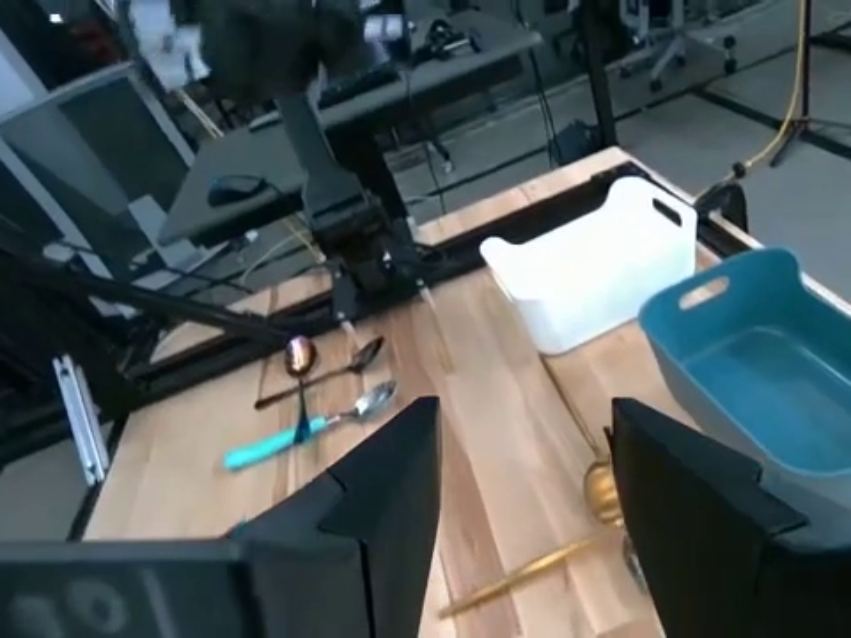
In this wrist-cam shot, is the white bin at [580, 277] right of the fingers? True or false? true
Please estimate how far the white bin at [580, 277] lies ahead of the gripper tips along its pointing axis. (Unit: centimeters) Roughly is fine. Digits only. 41
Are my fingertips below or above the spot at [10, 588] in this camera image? above
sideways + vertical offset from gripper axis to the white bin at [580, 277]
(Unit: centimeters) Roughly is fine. right: 8, then down: 9
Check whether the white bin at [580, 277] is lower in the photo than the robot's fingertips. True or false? false
